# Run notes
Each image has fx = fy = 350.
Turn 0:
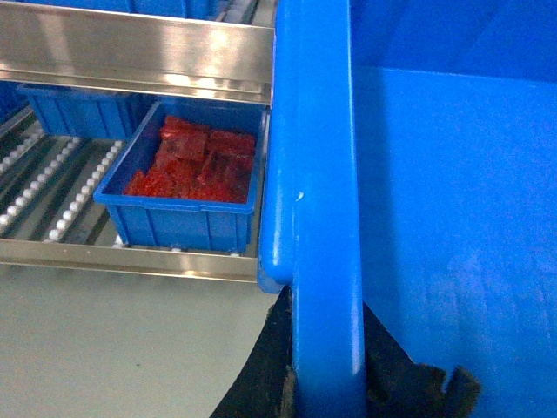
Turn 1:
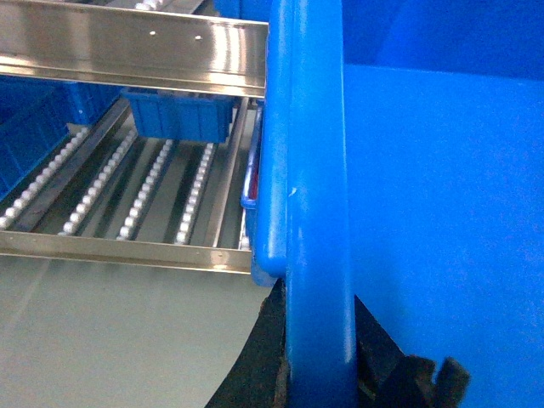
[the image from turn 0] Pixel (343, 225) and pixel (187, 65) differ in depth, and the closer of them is pixel (343, 225).
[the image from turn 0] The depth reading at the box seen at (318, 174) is 0.080 m.
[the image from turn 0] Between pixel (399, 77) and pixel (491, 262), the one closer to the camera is pixel (491, 262).
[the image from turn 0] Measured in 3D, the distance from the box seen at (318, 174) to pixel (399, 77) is 0.250 m.
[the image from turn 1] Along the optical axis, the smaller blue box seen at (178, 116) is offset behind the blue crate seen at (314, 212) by 1.015 m.
